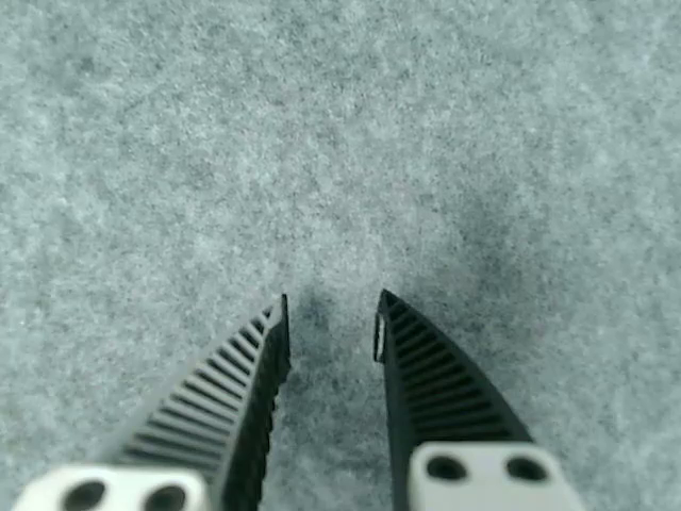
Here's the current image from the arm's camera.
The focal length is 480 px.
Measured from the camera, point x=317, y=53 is 13.4 centimetres away.
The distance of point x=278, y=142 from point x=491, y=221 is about 6.6 centimetres.
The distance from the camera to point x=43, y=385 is 12.0 centimetres.
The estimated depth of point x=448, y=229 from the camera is 14.1 centimetres.
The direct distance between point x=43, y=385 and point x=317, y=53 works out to 11.2 centimetres.
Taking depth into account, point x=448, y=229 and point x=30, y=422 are 12.1 centimetres apart.
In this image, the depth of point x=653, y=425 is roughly 15.3 centimetres.
